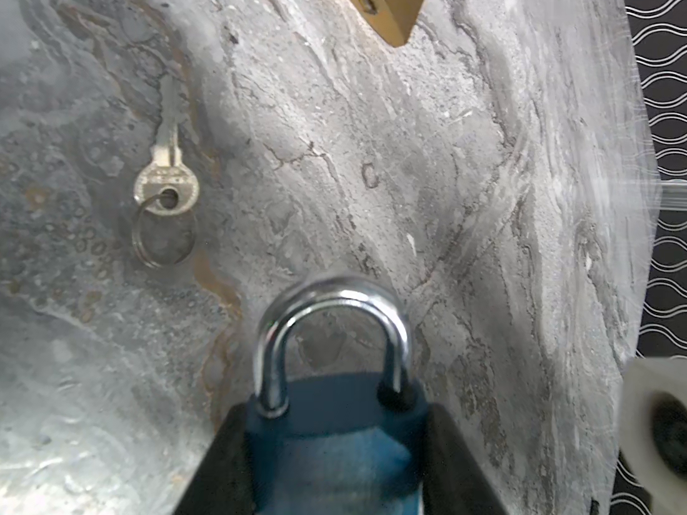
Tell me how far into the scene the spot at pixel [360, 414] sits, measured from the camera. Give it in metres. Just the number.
0.088

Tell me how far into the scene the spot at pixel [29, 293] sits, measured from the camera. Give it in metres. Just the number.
0.117

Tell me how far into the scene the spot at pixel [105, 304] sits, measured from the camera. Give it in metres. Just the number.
0.131

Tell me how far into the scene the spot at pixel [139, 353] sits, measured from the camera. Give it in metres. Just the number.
0.141

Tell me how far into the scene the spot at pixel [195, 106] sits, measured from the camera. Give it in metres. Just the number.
0.140

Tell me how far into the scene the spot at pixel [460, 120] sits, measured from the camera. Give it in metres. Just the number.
0.259

